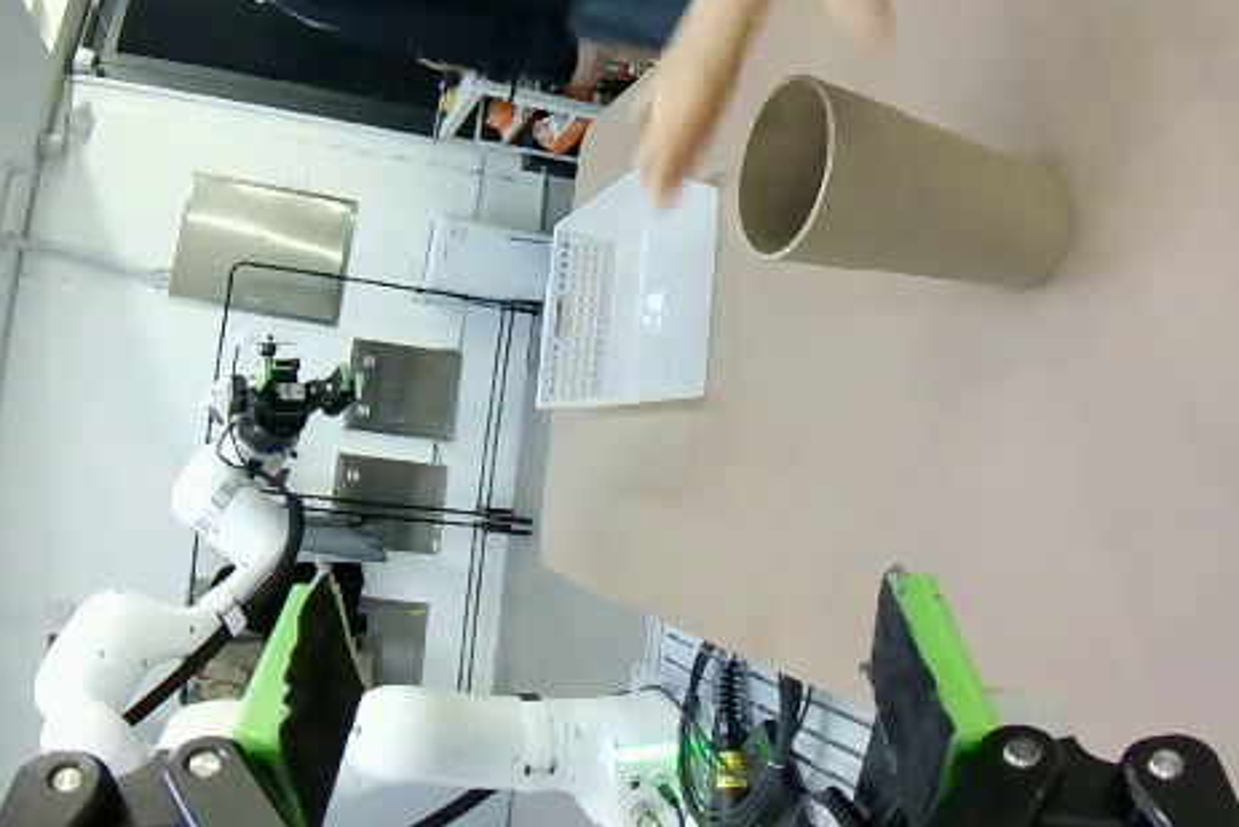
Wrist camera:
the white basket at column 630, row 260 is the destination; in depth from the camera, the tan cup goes farther
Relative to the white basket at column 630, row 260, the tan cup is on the right in the image.
